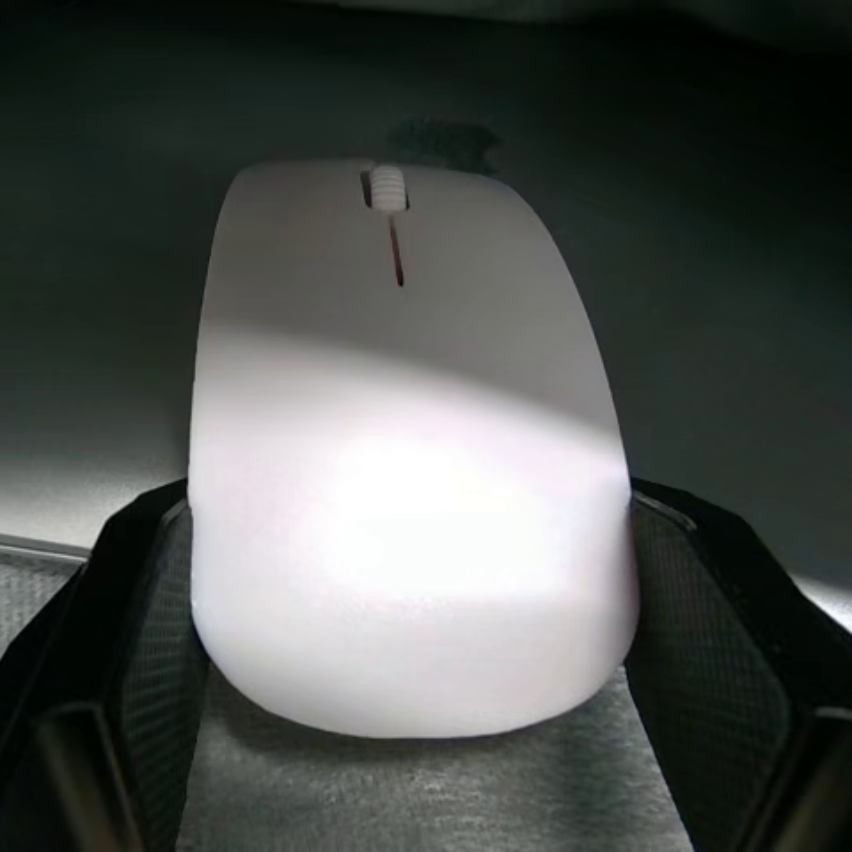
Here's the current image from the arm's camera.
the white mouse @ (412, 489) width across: 5.4 centimeters.
